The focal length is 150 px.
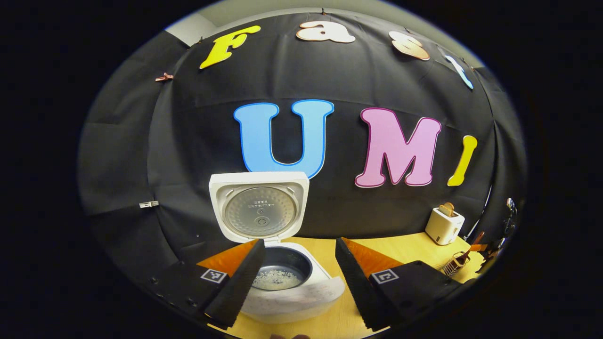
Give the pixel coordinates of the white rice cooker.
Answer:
(283, 294)

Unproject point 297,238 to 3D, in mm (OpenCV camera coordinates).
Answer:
(-11, 370, 672)

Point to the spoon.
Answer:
(473,243)

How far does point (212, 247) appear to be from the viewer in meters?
0.616

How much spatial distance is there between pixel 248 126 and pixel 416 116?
0.596 meters

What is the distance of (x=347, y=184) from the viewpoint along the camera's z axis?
506 millimetres

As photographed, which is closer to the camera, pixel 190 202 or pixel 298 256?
pixel 298 256

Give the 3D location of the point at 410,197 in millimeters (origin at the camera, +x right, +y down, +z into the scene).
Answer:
(448, 114, 490)

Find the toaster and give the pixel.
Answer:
(443, 225)

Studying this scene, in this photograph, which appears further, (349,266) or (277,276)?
(277,276)

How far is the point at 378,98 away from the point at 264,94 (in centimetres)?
38.3

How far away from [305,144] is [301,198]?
0.201 m

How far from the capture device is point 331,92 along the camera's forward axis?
412 mm

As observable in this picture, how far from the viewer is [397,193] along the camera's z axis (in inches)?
19.45

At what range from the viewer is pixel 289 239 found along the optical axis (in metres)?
0.667

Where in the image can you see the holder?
(453,264)

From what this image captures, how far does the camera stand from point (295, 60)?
391 mm

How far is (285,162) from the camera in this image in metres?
0.503

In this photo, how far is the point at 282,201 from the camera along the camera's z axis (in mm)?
375

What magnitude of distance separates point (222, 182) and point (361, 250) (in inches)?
11.27

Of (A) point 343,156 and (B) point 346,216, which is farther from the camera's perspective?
(B) point 346,216
